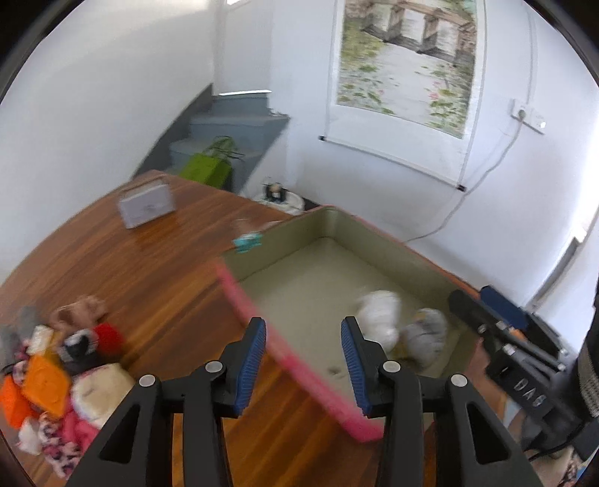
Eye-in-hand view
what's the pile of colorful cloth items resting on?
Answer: a brown wooden table
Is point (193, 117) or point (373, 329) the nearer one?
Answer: Weighing point (193, 117) against point (373, 329) for camera distance, the nearer is point (373, 329).
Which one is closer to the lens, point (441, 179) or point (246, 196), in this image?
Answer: For point (441, 179) versus point (246, 196), closer to the camera is point (441, 179).
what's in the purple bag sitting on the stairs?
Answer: the bag on the stairs is green, not purple, and i can't see what's in it.
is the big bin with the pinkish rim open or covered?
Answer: it's open at the top, with no lid on it.
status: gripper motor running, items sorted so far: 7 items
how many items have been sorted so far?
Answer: 7 items
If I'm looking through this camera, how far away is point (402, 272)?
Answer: Looking through the camera, point (402, 272) is about 26.4 cm away.
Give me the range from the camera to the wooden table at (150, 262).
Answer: The wooden table at (150, 262) sits 29.1 cm from the camera.
